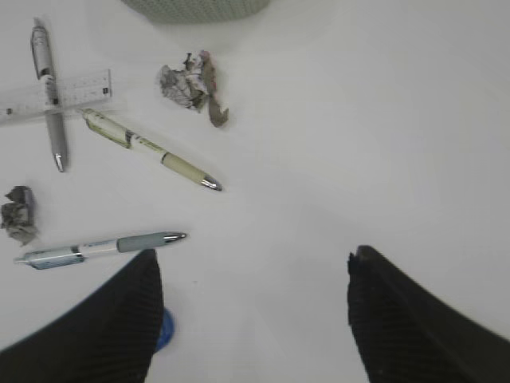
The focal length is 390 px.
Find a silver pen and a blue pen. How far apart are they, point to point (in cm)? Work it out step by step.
Silver pen: at (52, 96), depth ≈ 34.3 cm
Blue pen: at (100, 246), depth ≈ 31.9 cm
Gap in the image plane ≈ 13.7 cm
Depth gap = 34.3 − 31.9 = 2.4 cm
Distance = √(gap in the image plane² + depth gap²) = √(13.7² + 2.4²) = 13.9 cm
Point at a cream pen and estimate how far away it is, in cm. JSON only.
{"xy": [152, 148], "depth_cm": 32.5}
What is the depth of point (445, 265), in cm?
28.8
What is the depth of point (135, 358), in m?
0.096
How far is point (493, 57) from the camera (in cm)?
30.5
